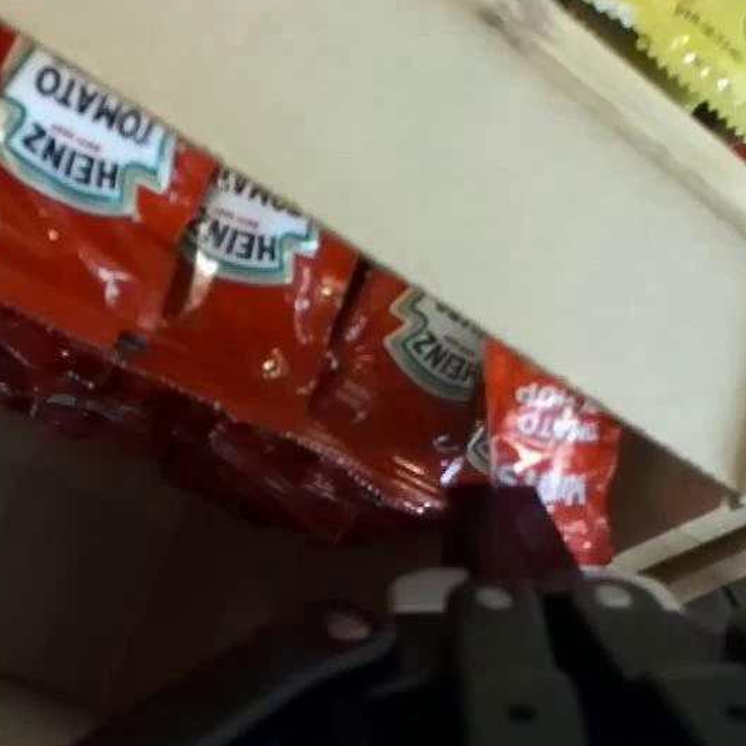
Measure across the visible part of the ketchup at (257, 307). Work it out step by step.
Real span ≈ 2.3 cm
Edges: (192, 277), (331, 341)
Span in the image = √((331 − 192)² + (341 − 277)²) = 153 px
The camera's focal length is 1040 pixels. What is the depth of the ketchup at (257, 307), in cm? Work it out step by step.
Distance from the camera = focal length × real span ÷ span in the image = 1040 × 2.3 ÷ 153 = 15.6 cm
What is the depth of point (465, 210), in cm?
14.1
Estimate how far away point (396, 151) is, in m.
0.136
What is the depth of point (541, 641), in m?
0.115
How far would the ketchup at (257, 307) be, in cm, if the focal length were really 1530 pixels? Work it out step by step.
Distance from the camera = focal length × real span ÷ span in the image = 1530 × 2.3 ÷ 153 = 23.0 cm
